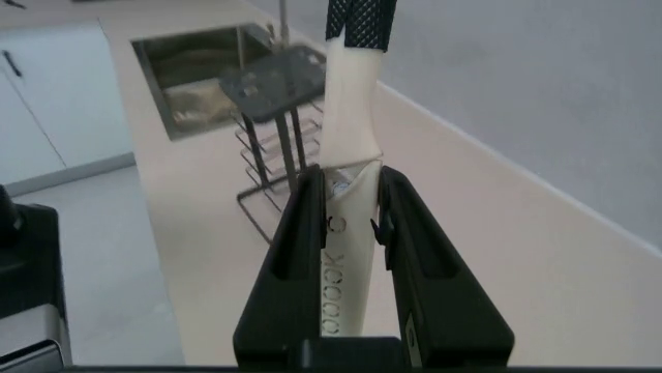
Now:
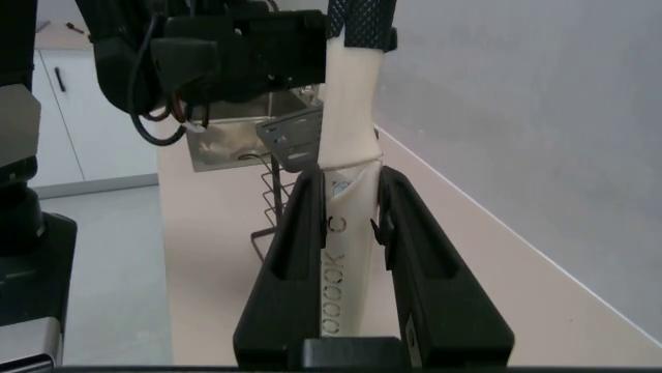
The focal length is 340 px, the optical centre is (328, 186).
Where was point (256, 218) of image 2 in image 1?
[238, 178]
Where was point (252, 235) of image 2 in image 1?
[238, 197]
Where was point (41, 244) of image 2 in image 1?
[23, 235]
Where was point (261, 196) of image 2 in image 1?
[239, 155]
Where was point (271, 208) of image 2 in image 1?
[252, 167]
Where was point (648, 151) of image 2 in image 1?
[635, 60]
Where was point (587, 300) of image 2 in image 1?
[577, 219]
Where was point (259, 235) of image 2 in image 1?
[245, 195]
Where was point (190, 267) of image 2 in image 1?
[180, 238]
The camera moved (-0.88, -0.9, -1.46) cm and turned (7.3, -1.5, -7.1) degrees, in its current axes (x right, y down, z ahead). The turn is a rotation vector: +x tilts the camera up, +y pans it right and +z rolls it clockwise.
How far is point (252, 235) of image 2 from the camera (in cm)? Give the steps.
In image 1: (238, 197)
Lens distortion: small
Without the rotation = (238, 197) rotated by (-7.3, 1.5, 7.1) degrees = (243, 230)
Disparity in x = 243 - 252 = -9 px, too small to triangulate
Depth ~ 49.2 cm
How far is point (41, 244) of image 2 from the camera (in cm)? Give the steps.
In image 1: (23, 235)
Lens distortion: small
Without the rotation = (23, 235) rotated by (-7.3, 1.5, 7.1) degrees = (27, 241)
Disparity in x = 27 - 41 = -14 px
Pixels from centre = 27 - 328 = -301 px
Depth = (focal length * move right - pixels from centre * move ahead) / disparity = (340 * (-0.88) - (-301) * (-1.46)) / (-14) = (-299.2 - 439.46) / (-14) = -738.66 / (-14) = 52.8 cm
